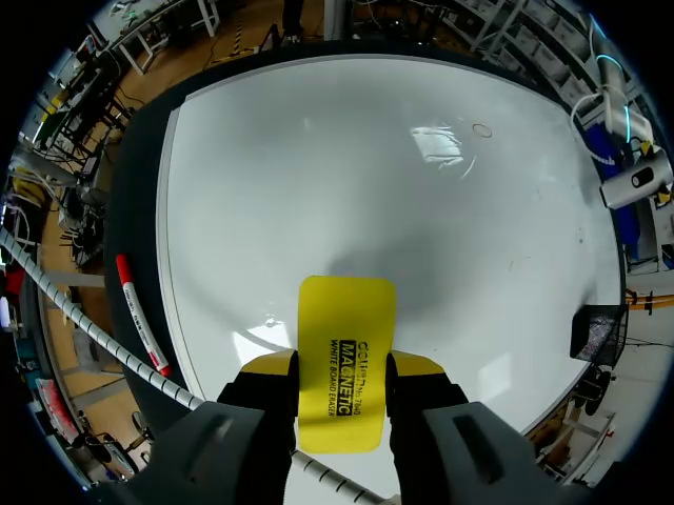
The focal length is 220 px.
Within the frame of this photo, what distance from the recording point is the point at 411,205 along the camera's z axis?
183mm

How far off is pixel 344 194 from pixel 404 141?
0.283 ft

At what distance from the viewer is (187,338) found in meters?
0.157

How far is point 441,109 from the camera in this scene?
0.202 meters

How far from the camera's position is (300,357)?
0.313 feet

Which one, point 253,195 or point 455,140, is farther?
point 455,140

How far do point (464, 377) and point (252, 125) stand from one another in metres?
0.328

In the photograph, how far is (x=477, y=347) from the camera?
17.1 centimetres

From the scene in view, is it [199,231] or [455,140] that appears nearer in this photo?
[199,231]

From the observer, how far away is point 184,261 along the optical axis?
165mm

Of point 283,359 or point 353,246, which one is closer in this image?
point 283,359

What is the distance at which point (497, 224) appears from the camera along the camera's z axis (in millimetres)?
187

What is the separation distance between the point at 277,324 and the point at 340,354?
8.5 cm

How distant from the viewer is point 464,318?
0.571ft

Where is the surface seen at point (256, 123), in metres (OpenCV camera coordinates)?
(-0.089, -0.138, 0.186)

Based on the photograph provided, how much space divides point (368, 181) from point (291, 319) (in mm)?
131

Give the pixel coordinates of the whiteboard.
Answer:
(349, 179)

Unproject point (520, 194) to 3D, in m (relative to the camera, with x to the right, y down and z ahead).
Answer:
(0.215, -0.077, 0.196)
